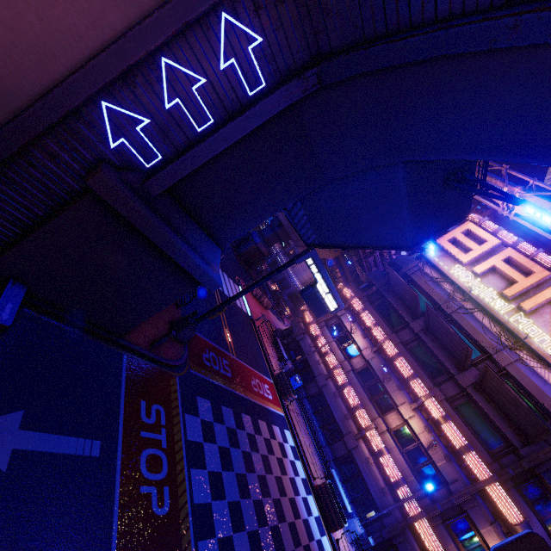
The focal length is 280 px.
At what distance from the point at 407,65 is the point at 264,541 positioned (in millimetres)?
15258

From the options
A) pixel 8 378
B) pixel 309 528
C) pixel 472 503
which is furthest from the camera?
pixel 472 503

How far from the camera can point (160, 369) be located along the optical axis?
10.4 m

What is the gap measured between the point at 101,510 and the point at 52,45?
9.45 m

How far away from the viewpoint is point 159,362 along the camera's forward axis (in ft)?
34.3

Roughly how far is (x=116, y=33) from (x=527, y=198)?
2793 centimetres

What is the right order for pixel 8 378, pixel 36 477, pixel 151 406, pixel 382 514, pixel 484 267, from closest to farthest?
pixel 36 477, pixel 8 378, pixel 151 406, pixel 382 514, pixel 484 267

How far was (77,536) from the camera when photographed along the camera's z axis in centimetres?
543

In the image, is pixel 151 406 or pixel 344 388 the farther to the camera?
pixel 344 388

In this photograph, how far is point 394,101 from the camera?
20.7 ft

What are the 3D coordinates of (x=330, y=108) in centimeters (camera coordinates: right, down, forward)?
(133, -406, 668)

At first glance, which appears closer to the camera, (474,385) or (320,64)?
(320,64)

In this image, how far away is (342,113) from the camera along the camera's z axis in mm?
6758

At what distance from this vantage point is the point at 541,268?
66.4 ft

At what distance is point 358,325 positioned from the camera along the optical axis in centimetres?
2569

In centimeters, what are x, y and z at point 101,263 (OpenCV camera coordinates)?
(-456, -30, 721)

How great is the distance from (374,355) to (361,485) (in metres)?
9.29

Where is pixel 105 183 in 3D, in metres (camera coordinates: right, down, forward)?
(-3.56, -1.92, 5.77)

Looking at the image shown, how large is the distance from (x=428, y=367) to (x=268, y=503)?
1626 cm

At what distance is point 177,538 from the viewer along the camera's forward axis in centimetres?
727

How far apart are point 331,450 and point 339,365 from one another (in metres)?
6.36

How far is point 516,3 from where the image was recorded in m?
3.90
